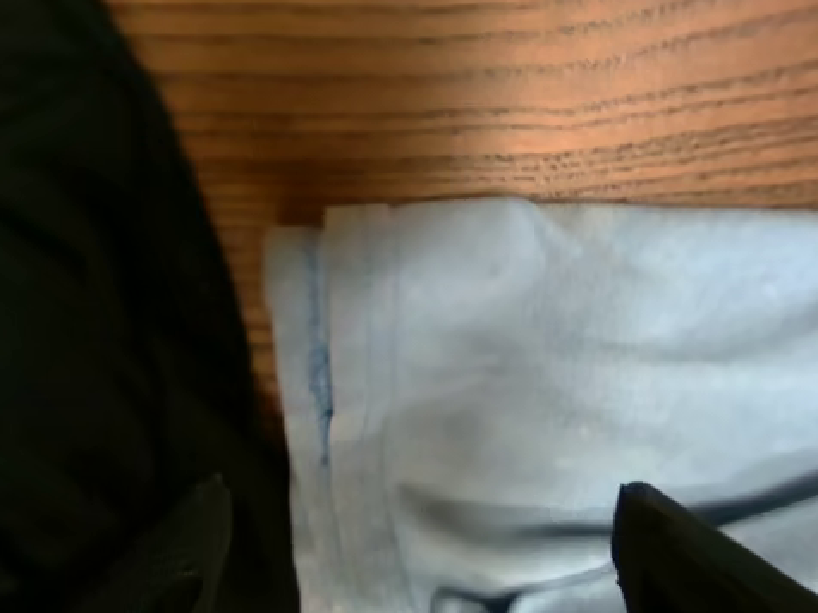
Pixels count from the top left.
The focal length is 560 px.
If I add a logo on one half, which half keeps it off the part of the cloth at <538, 354>, left or right?
Left.
In a left-to-right scan of the image, is the cloth at <538, 354> met after or before the midpoint?
After.
If the camera wanted to lean toward the black garment at <66, 392>, which way would it lean, right or left?
Left.
